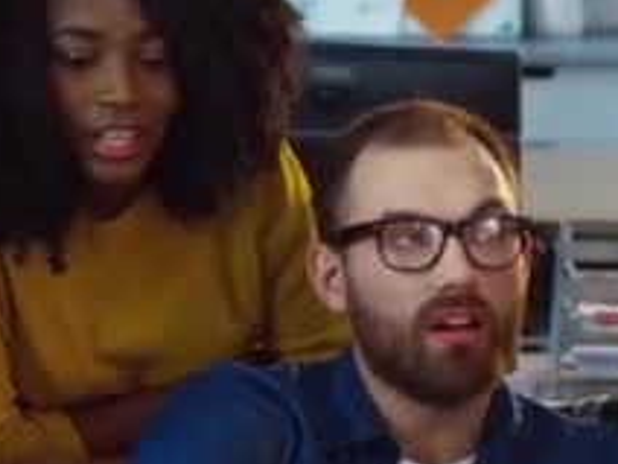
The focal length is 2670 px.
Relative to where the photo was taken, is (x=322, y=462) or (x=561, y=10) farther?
(x=561, y=10)

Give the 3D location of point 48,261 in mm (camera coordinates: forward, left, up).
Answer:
(2463, 241, -27)

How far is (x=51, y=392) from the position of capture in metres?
2.46

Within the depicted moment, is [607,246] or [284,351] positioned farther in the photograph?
[607,246]

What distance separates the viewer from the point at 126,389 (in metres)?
2.47

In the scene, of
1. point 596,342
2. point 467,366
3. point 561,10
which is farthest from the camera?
point 561,10

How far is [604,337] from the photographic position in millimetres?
3655

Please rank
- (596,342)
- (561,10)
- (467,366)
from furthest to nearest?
(561,10)
(596,342)
(467,366)

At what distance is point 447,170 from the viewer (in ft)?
7.38

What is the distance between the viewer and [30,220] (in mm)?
2451

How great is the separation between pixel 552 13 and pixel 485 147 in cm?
620

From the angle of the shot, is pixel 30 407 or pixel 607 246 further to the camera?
pixel 607 246

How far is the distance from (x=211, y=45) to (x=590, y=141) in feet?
18.9

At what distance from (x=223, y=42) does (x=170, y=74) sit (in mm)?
73

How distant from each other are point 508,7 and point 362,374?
6.24m

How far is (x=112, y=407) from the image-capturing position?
246 centimetres

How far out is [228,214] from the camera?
2.50 m

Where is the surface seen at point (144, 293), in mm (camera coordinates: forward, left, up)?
(2471, 152, -57)

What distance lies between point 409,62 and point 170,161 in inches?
70.4

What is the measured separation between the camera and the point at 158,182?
8.20 ft

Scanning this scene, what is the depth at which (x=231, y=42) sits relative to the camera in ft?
8.29

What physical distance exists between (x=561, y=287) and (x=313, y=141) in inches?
17.6

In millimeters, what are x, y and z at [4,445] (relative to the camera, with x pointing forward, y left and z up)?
(2392, 274, -192)
